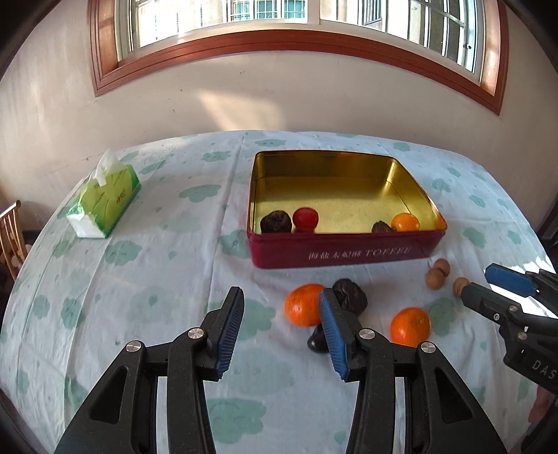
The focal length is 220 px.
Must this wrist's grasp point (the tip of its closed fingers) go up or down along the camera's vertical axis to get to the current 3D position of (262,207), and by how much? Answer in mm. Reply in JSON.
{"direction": "up", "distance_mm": 74}

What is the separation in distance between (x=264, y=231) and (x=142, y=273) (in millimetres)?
159

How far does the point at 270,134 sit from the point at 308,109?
181 mm

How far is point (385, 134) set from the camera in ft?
1.907

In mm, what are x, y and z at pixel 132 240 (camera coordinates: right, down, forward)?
(-210, 6, 252)

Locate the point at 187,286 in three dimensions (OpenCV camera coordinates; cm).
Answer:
(-9.9, 5.3, 21.0)

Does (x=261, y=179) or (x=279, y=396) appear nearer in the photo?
(x=279, y=396)

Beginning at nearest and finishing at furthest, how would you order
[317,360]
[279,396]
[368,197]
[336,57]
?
[279,396] < [317,360] < [368,197] < [336,57]

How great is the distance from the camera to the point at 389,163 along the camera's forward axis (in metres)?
0.317

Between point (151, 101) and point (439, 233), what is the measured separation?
80.1 centimetres

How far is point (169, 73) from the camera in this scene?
0.442 m

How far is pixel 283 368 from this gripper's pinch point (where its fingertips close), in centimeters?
8.1

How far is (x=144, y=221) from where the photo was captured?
0.910ft

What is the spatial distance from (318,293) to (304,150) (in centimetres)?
22.7

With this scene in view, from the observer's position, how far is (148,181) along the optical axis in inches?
13.99

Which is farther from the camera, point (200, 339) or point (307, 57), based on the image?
point (307, 57)

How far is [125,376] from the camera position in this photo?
49 millimetres

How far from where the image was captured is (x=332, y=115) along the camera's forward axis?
557mm

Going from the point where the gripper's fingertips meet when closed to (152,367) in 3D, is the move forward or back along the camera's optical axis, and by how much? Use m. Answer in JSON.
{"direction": "back", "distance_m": 0.071}

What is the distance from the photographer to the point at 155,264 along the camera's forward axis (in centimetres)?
22.7

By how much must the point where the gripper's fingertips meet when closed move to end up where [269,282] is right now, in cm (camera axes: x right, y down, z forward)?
(-1.1, 1.2, 8.5)

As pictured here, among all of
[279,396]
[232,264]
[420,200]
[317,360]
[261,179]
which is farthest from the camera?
[261,179]

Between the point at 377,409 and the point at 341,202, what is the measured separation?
0.939 feet

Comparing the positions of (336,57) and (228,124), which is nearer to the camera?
(336,57)

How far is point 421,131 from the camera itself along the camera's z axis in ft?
1.807

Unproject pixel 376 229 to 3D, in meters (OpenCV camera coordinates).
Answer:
(0.113, -0.007, 0.234)

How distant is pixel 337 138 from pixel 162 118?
0.555 meters
